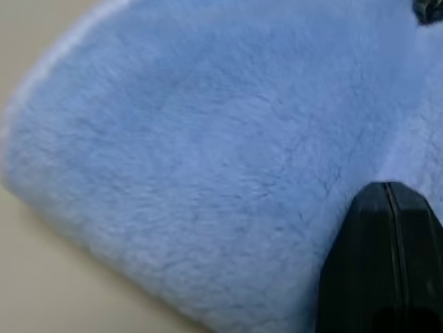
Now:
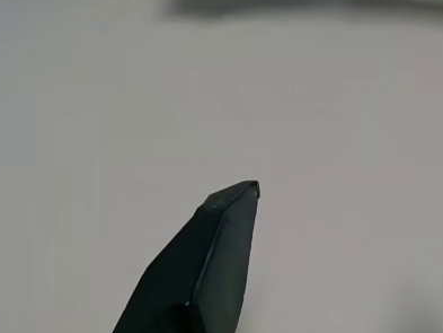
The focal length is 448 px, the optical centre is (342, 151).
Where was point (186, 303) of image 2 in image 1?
on the gripper
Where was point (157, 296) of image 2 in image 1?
on the gripper
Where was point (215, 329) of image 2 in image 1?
on the gripper
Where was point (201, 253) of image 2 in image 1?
on the gripper
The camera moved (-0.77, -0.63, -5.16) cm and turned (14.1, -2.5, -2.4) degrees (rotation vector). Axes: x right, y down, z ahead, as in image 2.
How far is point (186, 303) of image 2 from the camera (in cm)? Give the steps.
Same point in image 1: it moves with the camera, so can't triangulate
Depth ≈ 7.6 cm
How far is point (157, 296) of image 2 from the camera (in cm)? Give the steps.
Same point in image 1: it moves with the camera, so can't triangulate
Depth ≈ 7.7 cm
